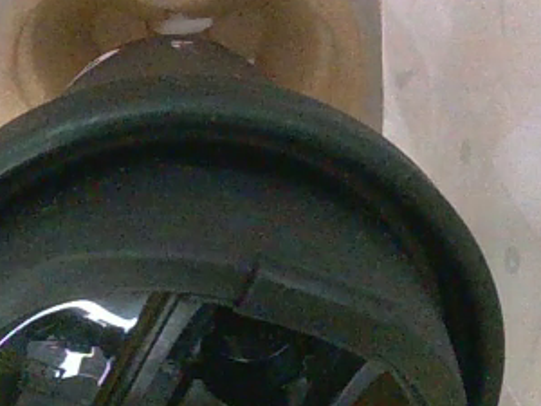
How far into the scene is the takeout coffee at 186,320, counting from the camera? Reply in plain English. Seen from the camera, the takeout coffee at 186,320 lies at a depth of 7.2 centimetres.
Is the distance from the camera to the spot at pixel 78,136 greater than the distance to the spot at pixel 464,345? No
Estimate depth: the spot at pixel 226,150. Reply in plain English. The image puts the spot at pixel 226,150 at a depth of 8.3 centimetres.
